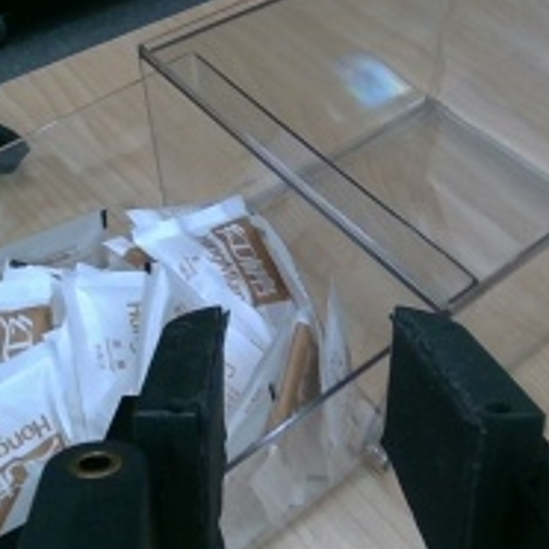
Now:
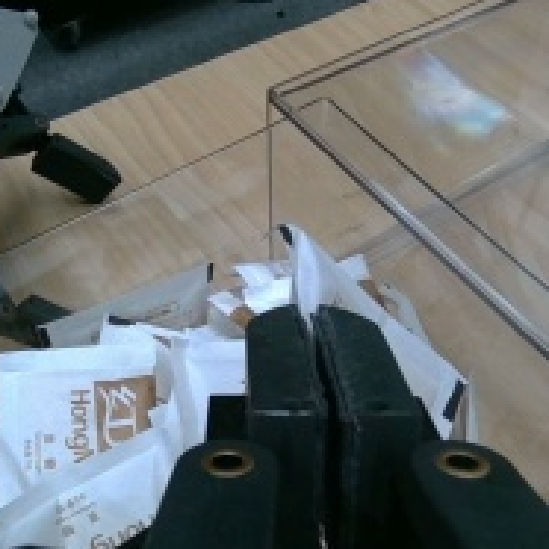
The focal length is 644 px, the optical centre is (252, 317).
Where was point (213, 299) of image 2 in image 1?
[110, 243]
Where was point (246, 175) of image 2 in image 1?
[135, 133]
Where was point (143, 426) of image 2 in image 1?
[37, 344]
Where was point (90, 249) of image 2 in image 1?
out of view
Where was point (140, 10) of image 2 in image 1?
[66, 4]
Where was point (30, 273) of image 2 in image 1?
out of view
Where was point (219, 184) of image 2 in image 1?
[106, 136]
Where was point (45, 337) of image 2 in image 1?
out of view
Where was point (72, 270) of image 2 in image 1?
out of view
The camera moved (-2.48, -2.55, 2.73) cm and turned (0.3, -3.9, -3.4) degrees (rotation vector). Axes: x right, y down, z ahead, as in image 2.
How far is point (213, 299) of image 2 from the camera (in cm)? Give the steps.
Match in image 1: (110, 243)
Lens distortion: small
Corrected for the turn = (110, 243) rotated by (-0.3, 3.9, 3.4) degrees = (160, 240)
Parallax in y = 240 − 299 = -59 px
Pixels from centre = 240 − 317 = -77 px
Depth = (focal length × move down − pixels from centre × move ahead) ÷ parallax = (644 × (-2.55) − (-77) × 2.73) ÷ (-59) = (-1642.2 − (-210.21)) ÷ (-59) = -1431.99 ÷ (-59) = 24.3 cm
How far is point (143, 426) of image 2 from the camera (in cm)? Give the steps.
Match in image 1: (37, 344)
Lens distortion: small
Corrected for the turn = (37, 344) rotated by (-0.3, 3.9, 3.4) degrees = (83, 336)
Parallax in y = 336 − 426 = -90 px
Pixels from centre = 336 − 317 = 19 px
Depth = (focal length × move down − pixels from centre × move ahead) ÷ parallax = (644 × (-2.55) − 19 × 2.73) ÷ (-90) = (-1642.2 − 51.87) ÷ (-90) = -1694.07 ÷ (-90) = 18.8 cm
